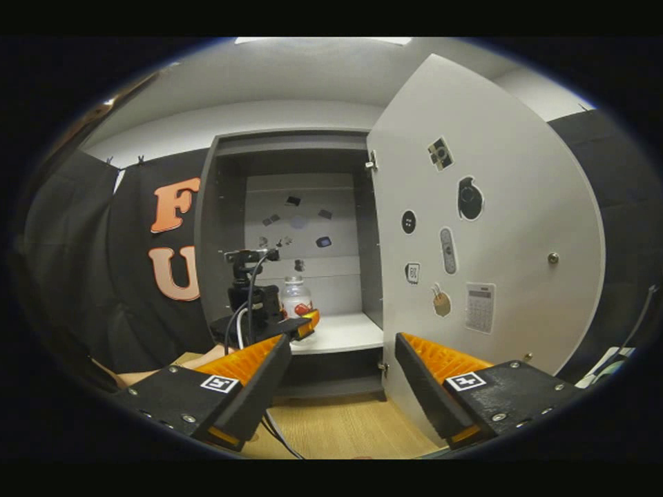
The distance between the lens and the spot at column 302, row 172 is 75.1 centimetres.
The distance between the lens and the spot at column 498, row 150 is 13.3 centimetres.
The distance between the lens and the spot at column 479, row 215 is 17.5 centimetres.
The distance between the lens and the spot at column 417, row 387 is 8.8 centimetres.
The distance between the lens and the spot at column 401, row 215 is 35.6 centimetres.
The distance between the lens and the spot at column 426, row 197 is 27.0 centimetres.
